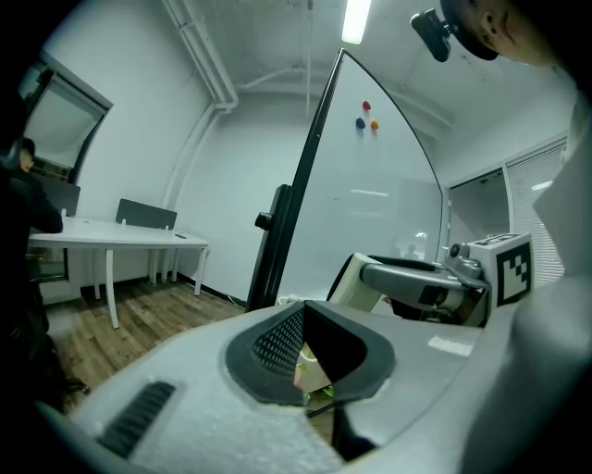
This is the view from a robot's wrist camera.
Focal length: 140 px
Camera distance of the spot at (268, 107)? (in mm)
1694
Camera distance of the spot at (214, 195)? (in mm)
1661
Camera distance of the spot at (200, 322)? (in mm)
1128
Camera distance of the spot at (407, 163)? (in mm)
403
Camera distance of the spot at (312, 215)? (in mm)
225
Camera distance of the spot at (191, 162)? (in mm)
1588
